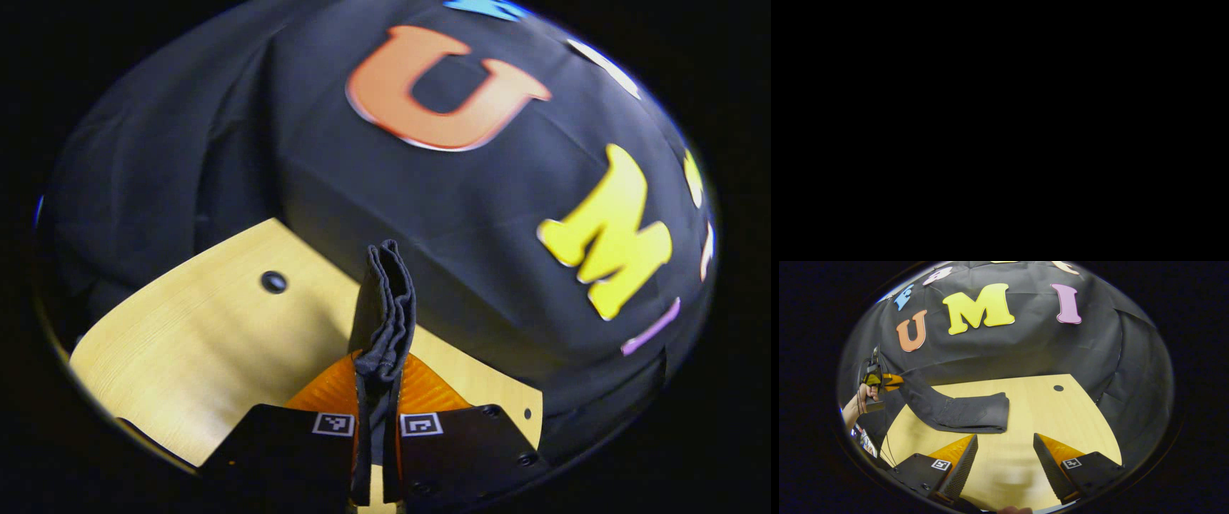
Compute the depth of the table seen at (1060, 419) in camera coordinates. Measure in metres.
0.407 m
how far between point (1055, 401) and the folded jeans seen at (970, 415)
Measure in metres.
0.387 m
I want to know how far the folded jeans seen at (970, 415) is from the camera. Measure in metres.
0.432 m
Is point (932, 358) less than 1 m away from where the picture was taken? (Y/N)
Y
For point (924, 450) and point (1085, 341), whose distance to the camera is larger?
point (1085, 341)
Depth to point (1049, 400), please. Measure in metres.
0.510 m
